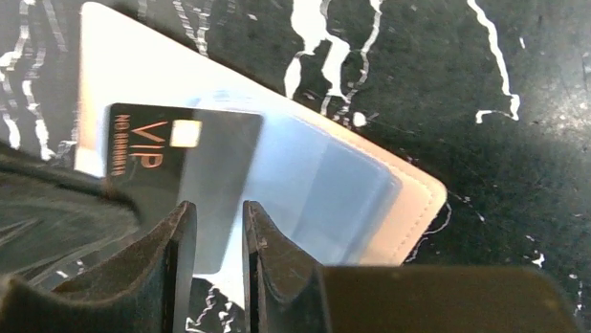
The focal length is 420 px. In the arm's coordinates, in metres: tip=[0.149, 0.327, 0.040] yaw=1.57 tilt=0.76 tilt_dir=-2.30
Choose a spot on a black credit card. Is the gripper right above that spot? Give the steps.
Black credit card: pixel (179, 156)
Where the gripper would land: (245, 190)
Error right in the picture ≈ -0.018 m
Error up in the picture ≈ 0.017 m
Picture right, in the arm's axes = (cos(yaw), sin(yaw)) = (cos(1.57), sin(1.57)) = (0.001, 1.000)
Picture up, in the arm's axes = (-sin(yaw), cos(yaw)) = (-1.000, 0.001)
Move = error right × picture right + error up × picture up = -0.018 × (0.001, 1.000) + 0.017 × (-1.000, 0.001) = (-0.017, -0.018) m
Goal = tip + move = (0.149, 0.327) + (-0.017, -0.018) = (0.132, 0.309) m
Length of the move = √((-0.017)² + (-0.018)²) = 0.025 m
Lined up (within 0.02 m)? 0.025 ≥ 0.02, so no
